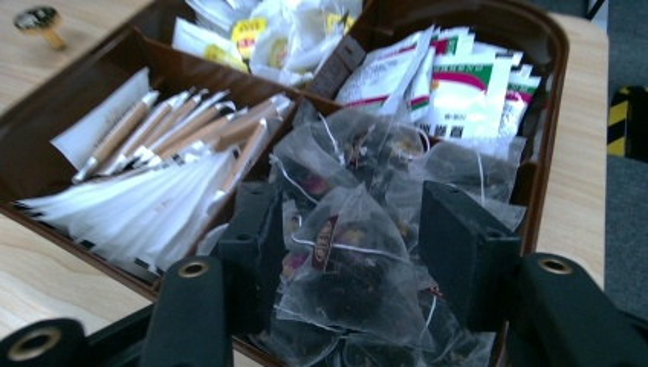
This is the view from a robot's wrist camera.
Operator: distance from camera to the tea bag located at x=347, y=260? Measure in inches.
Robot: 4.7 in
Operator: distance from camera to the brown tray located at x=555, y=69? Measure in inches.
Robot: 7.4 in
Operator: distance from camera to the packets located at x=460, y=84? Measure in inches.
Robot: 7.9 in
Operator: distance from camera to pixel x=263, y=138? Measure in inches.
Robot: 6.8 in
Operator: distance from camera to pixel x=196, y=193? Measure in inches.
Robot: 6.1 in
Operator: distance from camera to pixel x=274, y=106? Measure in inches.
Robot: 7.2 in
